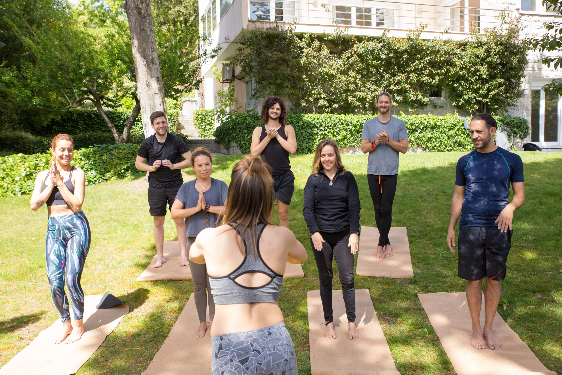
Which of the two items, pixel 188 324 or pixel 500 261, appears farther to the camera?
pixel 188 324

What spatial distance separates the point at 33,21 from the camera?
61.3 ft

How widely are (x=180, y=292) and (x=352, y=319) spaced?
2150 mm

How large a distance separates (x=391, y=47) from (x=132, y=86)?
9700 mm

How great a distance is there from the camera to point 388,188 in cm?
507

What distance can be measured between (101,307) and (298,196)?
5.08m

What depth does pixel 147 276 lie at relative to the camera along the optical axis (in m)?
5.16

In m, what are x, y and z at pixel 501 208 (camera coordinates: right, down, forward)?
(1.74, 0.16, 3.18)

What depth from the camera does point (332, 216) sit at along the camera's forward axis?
347cm

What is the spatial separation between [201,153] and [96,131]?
20.3 meters

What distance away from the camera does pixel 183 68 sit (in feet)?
44.5

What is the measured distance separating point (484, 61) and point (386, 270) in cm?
1345

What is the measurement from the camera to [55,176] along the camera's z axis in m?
3.54

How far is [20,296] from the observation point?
4.73 m

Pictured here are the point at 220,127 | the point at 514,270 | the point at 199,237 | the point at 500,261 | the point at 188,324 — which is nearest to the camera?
the point at 199,237

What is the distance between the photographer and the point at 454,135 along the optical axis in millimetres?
14188

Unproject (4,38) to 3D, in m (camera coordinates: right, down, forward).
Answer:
(-11.95, -6.42, 17.42)

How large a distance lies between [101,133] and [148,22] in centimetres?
1130

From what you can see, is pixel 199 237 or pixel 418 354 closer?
pixel 199 237

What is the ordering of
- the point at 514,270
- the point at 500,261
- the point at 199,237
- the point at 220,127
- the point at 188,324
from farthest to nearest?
the point at 220,127, the point at 514,270, the point at 188,324, the point at 500,261, the point at 199,237

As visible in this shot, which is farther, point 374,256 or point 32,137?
point 32,137

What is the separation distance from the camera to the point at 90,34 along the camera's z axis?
13.2 meters

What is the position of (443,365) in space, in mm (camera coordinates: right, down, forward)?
(1286, 1412, 3201)
